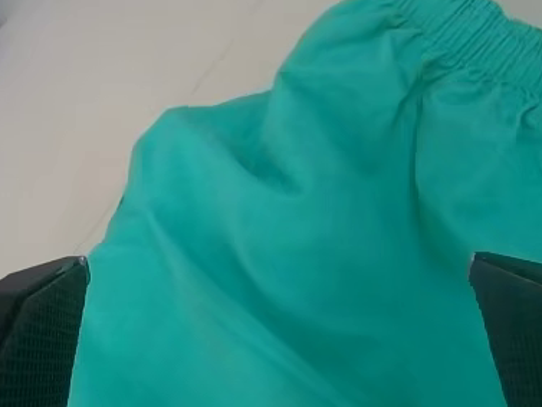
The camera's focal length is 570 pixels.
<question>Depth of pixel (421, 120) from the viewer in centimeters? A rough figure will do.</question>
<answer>22</answer>
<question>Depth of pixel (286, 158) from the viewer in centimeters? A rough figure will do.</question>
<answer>21</answer>
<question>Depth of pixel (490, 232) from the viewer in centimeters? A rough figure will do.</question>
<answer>19</answer>
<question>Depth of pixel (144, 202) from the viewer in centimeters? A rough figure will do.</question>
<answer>20</answer>
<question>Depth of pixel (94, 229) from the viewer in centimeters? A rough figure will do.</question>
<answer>25</answer>
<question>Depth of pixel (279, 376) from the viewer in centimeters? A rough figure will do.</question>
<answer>17</answer>
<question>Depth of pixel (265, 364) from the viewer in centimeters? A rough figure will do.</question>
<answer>17</answer>
